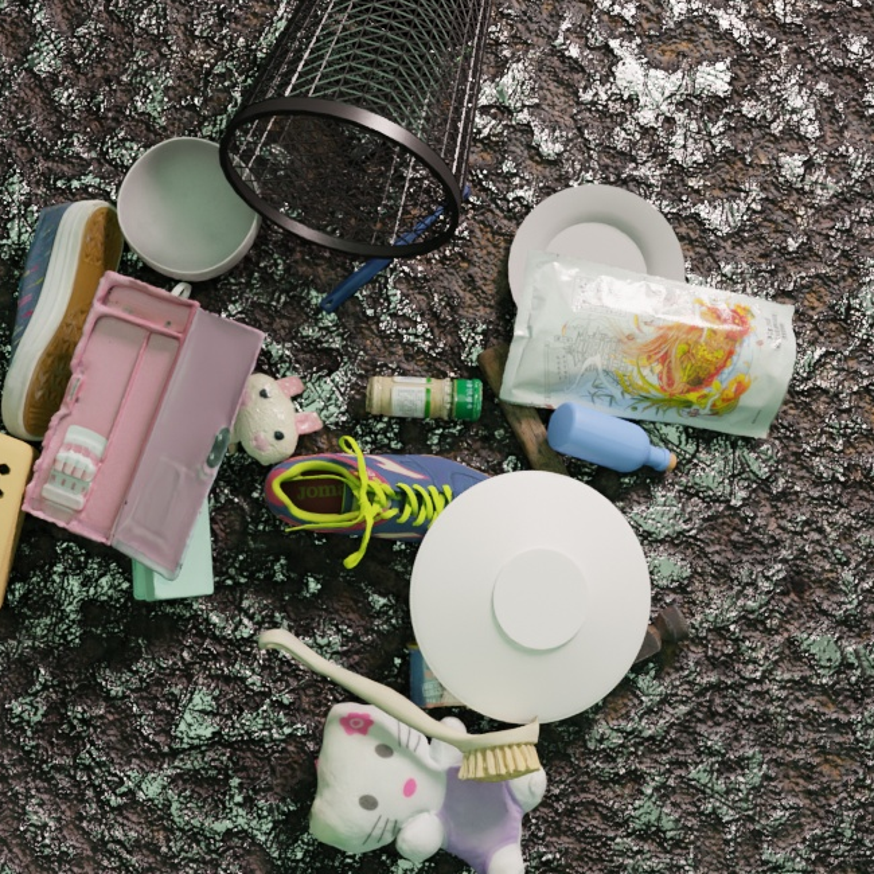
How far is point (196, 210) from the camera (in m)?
1.147
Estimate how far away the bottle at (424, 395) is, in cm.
118.0
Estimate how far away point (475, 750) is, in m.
1.050
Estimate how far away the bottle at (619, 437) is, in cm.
117.0
